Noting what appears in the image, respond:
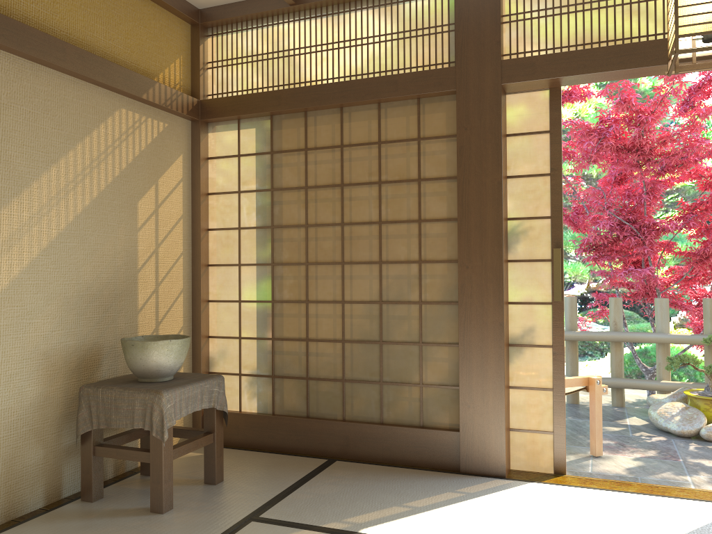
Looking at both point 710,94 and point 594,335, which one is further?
point 710,94

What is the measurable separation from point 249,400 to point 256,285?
786 mm

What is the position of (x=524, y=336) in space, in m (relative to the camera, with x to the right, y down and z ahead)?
(0.99, 0.41, 3.63)

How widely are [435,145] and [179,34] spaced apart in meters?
1.92

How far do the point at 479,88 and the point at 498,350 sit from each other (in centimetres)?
150

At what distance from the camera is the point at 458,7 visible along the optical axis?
11.8 feet

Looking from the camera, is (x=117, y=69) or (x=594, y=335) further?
(x=594, y=335)

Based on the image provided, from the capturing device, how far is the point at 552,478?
347 cm

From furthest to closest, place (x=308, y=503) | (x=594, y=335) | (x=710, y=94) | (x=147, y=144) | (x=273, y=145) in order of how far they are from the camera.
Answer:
(x=710, y=94) → (x=594, y=335) → (x=273, y=145) → (x=147, y=144) → (x=308, y=503)

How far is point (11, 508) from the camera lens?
2935 millimetres

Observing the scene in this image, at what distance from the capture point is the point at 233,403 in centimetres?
423

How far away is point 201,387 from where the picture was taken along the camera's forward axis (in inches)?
127

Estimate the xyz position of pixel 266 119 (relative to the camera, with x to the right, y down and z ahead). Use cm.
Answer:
(-60, -99, 416)

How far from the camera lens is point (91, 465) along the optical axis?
3.13 metres

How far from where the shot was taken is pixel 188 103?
4135 millimetres

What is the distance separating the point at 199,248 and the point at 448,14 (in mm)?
2210

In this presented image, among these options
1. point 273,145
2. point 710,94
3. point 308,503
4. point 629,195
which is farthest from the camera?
point 710,94

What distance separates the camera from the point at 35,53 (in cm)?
301

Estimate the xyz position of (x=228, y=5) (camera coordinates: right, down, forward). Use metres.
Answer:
(-0.86, -1.77, 4.17)

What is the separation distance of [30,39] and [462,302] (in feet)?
8.58

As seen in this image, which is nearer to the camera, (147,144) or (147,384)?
(147,384)

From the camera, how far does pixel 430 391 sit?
3.73 meters

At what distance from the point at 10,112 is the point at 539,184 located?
282 centimetres
